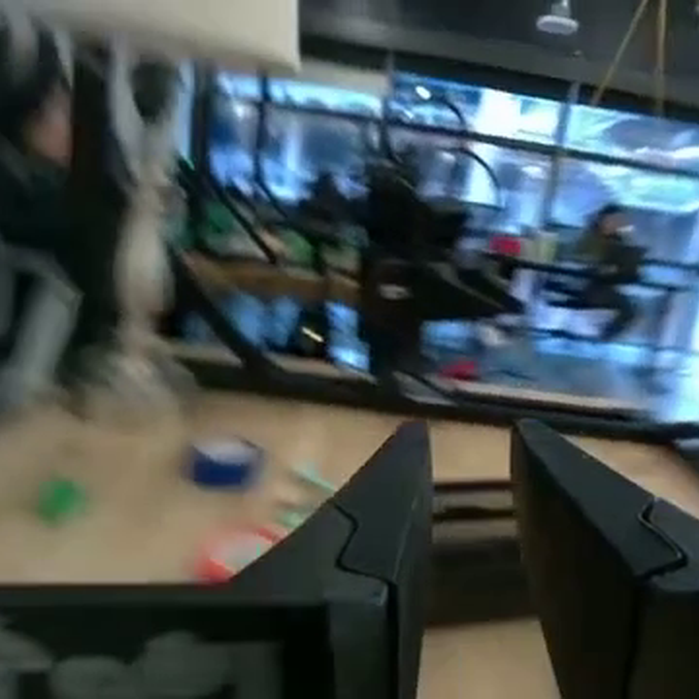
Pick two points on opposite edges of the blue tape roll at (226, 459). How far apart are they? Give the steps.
Real size ≈ 5.9 cm
Opposite edges: (189, 464), (261, 464)
Size in the image = 261 - 189 = 72 px
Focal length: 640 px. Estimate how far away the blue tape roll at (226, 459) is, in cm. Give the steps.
Distance from the camera = focal length * real size / size in the image = 640 * 5.9 / 72 = 52.4 cm
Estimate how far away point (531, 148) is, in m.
3.961
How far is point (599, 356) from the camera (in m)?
3.998
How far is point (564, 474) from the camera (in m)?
0.083
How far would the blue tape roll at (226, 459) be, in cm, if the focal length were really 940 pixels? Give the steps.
Distance from the camera = focal length * real size / size in the image = 940 * 5.9 / 72 = 77.0 cm
